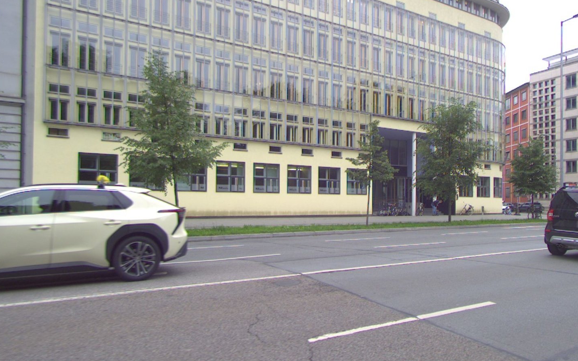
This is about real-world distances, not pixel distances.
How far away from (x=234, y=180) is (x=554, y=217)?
20492 mm

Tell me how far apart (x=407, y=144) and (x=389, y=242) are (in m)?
27.7

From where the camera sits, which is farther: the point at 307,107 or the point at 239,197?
the point at 307,107

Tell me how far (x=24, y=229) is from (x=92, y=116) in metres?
18.4

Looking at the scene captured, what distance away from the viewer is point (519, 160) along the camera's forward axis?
26.7 metres

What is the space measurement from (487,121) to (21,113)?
121ft

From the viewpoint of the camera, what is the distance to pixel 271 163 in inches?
1093

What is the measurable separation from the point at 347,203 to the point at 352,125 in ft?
19.0

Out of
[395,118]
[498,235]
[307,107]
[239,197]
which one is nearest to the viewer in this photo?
[498,235]

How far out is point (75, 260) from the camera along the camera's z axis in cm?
645

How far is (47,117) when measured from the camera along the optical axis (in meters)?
21.9

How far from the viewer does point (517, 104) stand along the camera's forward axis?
6501cm

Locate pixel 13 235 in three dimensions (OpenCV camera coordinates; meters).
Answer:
(-4.02, 0.77, 6.12)

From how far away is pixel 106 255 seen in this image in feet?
21.7

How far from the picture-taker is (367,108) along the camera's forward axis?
31131 mm

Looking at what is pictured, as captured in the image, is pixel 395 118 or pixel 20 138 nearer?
pixel 20 138

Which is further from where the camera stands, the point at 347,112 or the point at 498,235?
the point at 347,112

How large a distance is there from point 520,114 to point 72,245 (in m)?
72.2

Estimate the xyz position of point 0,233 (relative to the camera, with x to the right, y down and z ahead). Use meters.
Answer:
(-4.15, 0.74, 6.06)

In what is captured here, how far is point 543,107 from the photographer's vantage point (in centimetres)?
6025

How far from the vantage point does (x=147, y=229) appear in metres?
6.92

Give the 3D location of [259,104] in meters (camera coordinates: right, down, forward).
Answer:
(-1.92, -4.89, 27.13)

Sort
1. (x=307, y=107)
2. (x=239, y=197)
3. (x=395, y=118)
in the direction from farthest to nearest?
(x=395, y=118) → (x=307, y=107) → (x=239, y=197)
